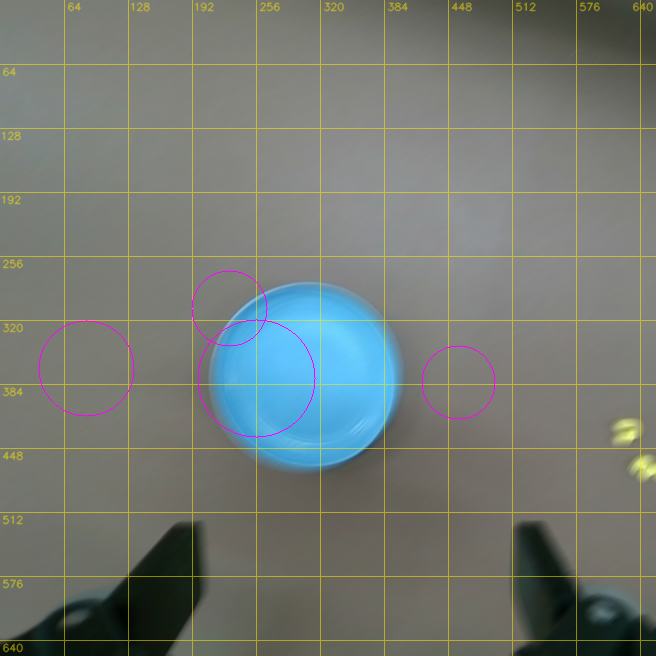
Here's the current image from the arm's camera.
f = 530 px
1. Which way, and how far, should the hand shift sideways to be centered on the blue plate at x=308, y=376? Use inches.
3.3 in left
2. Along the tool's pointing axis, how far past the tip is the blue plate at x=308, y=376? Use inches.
16.5 in
